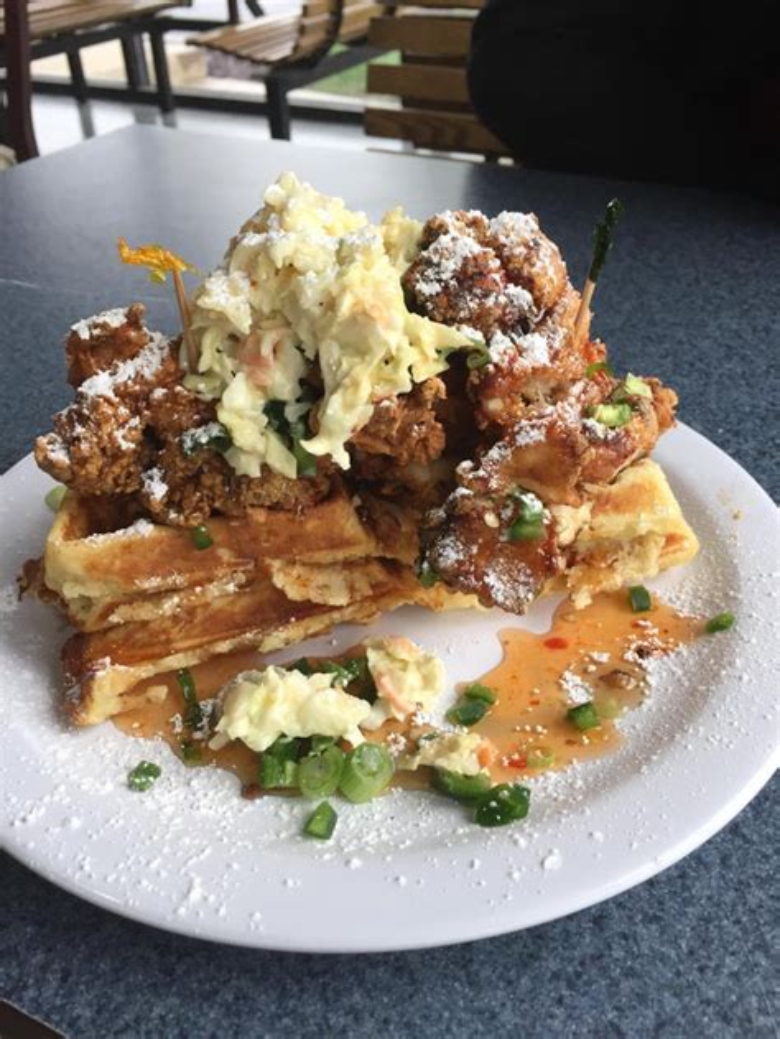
Set the gripper width for the wooden skewer located at (598,262): how wide is it (centimeters)? Answer in JSON. -> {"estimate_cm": 0.3}
Guess how far the fried chicken piece located at (540,476) is from the lens. Give it in centimeters. Answer in JSON. -> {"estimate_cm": 47.1}
Next: overall length of the waffle located at (288,578). Give it in centimeters. Answer in JSON. -> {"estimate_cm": 19.1}
